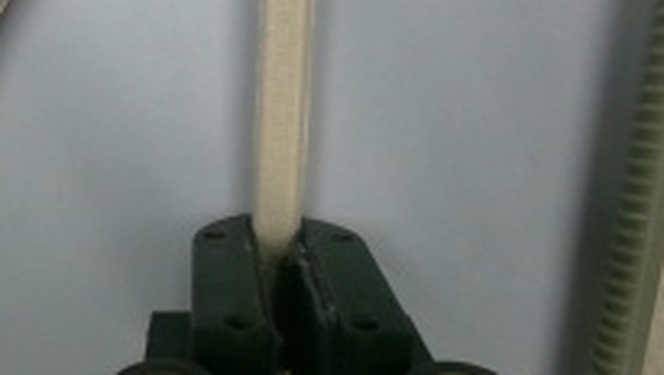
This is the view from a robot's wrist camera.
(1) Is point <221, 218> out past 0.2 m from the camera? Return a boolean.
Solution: false
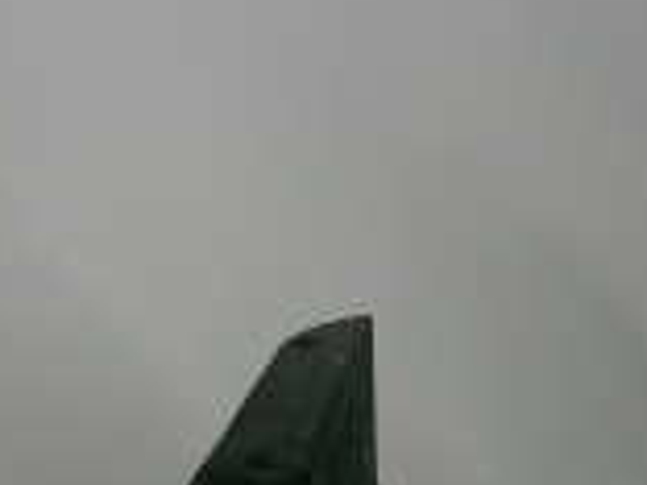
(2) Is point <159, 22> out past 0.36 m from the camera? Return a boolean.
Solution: false
